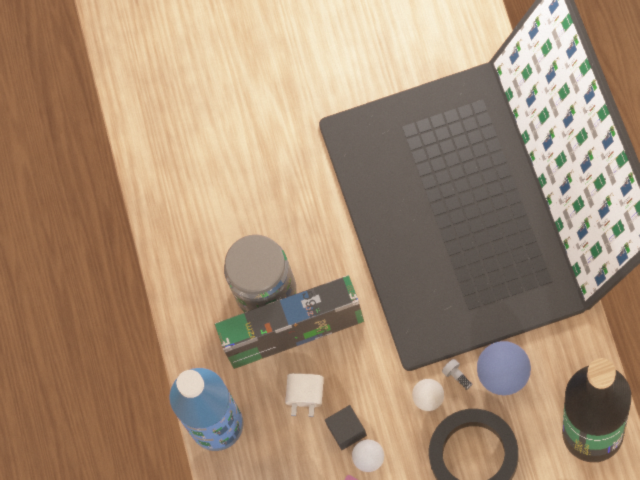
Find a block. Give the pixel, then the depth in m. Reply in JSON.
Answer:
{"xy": [345, 427], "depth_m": 2.484}

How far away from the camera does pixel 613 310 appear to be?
124.97 inches

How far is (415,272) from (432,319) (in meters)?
0.066

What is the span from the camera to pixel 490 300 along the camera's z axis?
2542mm

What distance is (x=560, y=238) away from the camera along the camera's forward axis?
8.374 ft

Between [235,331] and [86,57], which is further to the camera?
[86,57]

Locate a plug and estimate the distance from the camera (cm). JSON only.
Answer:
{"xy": [304, 392], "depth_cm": 251.5}

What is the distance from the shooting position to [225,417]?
2.420m

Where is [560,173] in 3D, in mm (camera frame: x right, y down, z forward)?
(301, -83, 2525)

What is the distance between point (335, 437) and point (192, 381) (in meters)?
0.235

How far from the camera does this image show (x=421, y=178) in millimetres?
2601

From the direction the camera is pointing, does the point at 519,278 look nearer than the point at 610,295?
Yes

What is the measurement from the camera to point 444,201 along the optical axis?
2.589m

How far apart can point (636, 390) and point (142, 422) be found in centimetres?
77.5

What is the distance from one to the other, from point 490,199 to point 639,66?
2.654ft

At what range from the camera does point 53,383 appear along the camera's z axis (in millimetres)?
3225

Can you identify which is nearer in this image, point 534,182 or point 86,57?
point 534,182

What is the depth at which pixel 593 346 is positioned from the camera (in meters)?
2.524

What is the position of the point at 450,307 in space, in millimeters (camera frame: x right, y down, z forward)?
(164, 85, 2545)
